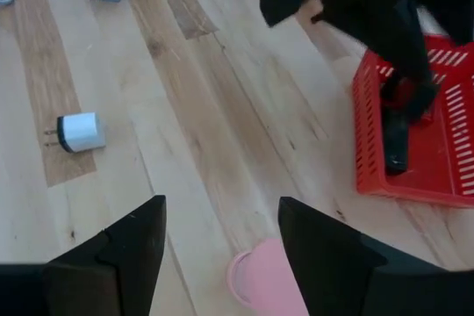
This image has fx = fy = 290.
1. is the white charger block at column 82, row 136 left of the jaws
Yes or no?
yes
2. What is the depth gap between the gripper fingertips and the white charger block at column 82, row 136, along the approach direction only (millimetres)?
145 mm forward.
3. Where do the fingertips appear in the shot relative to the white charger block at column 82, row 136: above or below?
The fingertips appear below the white charger block at column 82, row 136 in the shot.
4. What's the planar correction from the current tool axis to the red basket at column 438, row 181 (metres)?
It's 0.210 m right and 0.053 m down.
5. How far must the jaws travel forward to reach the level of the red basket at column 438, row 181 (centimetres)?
Approx. 13.8 cm.
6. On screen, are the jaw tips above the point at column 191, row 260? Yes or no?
Yes.
